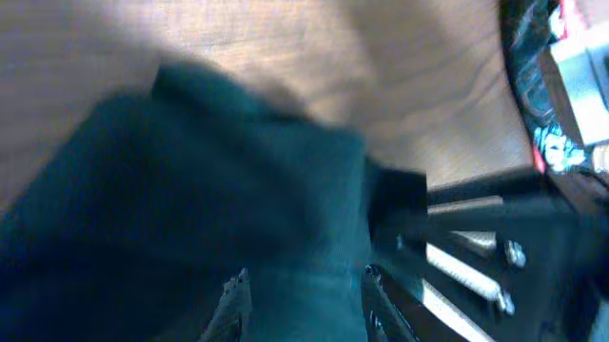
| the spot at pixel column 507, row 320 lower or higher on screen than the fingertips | lower |
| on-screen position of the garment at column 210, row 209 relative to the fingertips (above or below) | above |
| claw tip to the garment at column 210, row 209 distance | 6.8 centimeters |
